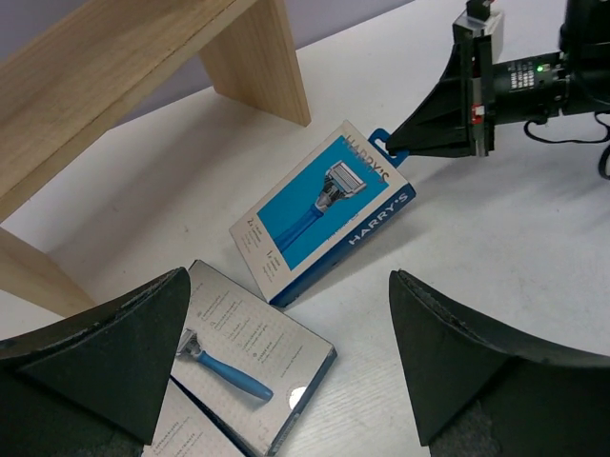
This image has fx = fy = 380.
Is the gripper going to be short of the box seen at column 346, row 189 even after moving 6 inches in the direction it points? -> yes
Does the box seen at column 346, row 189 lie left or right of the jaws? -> right
